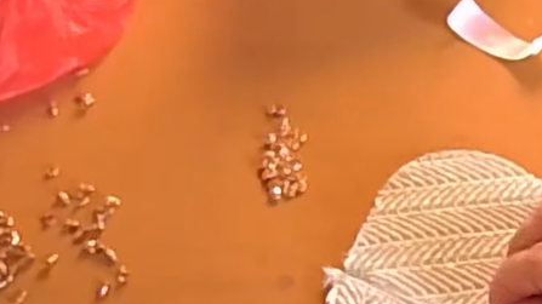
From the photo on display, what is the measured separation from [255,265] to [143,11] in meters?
0.162

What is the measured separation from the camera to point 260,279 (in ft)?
1.180

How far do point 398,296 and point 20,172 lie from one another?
190 mm

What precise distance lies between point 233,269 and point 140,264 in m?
0.042

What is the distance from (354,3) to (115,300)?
208 mm

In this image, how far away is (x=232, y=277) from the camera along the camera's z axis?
1.181ft

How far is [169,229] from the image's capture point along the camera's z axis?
37.3 centimetres

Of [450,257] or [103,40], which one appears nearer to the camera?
[450,257]

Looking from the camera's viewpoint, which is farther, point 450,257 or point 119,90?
point 119,90

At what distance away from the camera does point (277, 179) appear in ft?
1.268

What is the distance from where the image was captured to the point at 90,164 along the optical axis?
1.305 ft

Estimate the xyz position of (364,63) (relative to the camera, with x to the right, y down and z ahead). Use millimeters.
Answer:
(49, -47, 426)

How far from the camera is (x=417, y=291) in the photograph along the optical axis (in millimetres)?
350

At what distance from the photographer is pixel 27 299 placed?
359 millimetres

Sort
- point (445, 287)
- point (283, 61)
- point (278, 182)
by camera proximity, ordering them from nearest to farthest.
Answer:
point (445, 287) → point (278, 182) → point (283, 61)

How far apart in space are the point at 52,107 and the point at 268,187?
120 mm

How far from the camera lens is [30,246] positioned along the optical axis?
1.220 ft

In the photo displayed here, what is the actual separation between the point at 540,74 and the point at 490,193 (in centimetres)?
8.2

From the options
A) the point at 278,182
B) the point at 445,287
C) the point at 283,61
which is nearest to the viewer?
the point at 445,287

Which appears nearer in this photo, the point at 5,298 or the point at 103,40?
the point at 5,298

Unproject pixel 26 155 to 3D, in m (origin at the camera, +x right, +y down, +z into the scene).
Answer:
(-0.120, 0.002, 0.400)

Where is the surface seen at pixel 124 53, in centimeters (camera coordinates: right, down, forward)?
(-7.7, -5.2, 43.1)

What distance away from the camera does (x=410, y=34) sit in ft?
1.428
